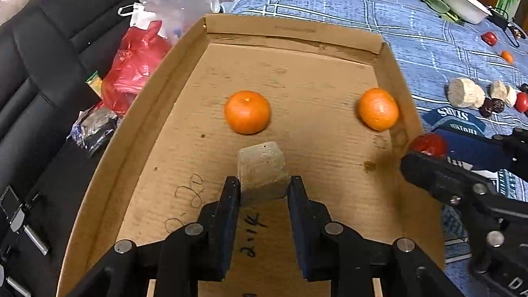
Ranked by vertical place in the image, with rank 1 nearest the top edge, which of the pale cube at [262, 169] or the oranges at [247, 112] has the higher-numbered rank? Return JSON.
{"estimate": "the pale cube"}
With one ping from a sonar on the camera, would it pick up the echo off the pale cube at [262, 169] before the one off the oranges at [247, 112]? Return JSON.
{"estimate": "yes"}
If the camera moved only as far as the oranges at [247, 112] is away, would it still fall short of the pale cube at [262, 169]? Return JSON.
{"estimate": "no"}
